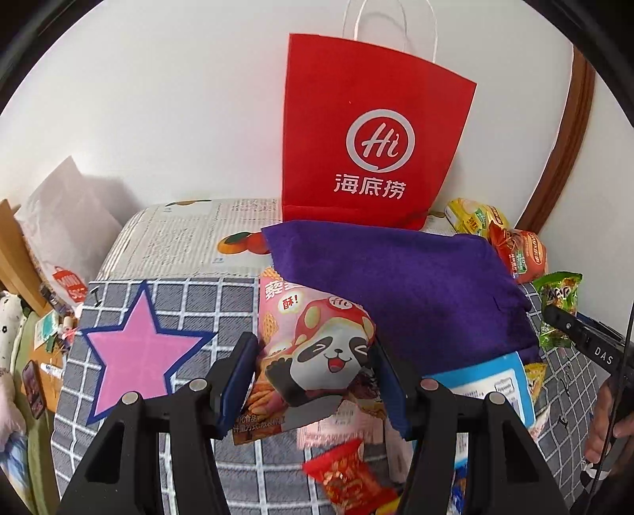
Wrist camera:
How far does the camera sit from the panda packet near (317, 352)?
0.091 m
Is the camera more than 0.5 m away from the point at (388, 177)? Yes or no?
no
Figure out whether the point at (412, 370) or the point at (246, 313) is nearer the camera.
the point at (412, 370)
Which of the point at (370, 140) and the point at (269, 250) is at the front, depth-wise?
the point at (370, 140)
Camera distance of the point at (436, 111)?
0.210 m
